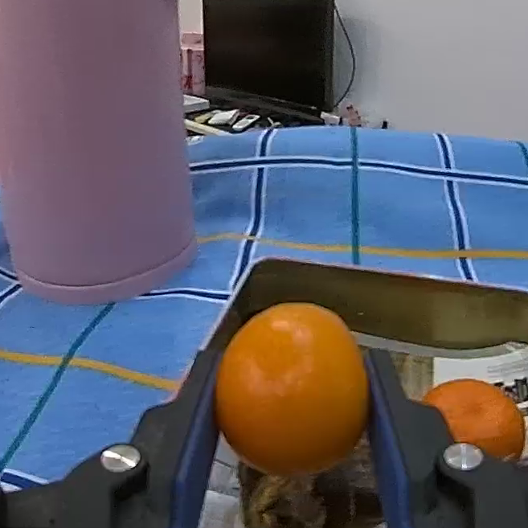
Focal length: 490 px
the orange at <290, 400> grip opening ... 3 centimetres
the tall pink kettle-the orange at <290, 400> closer to camera ... the orange
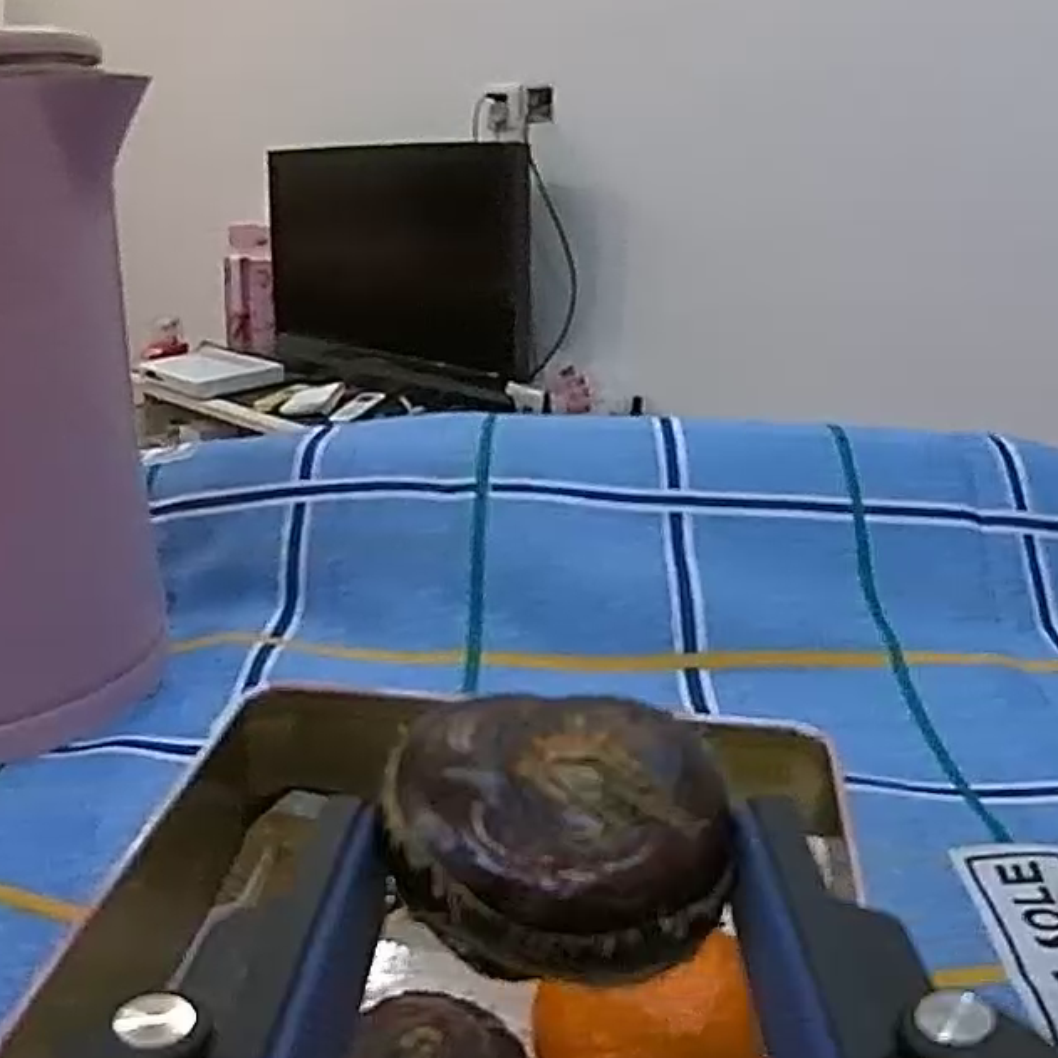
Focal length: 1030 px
the dark wrinkly fruit at <562, 839> grip opening ... 4 centimetres
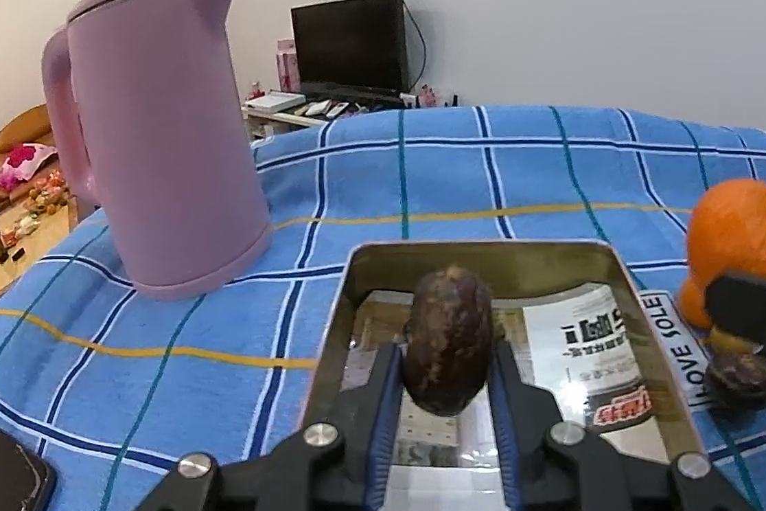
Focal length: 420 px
the dark wrinkled fruit at <450, 330> grip opening ... 2 centimetres
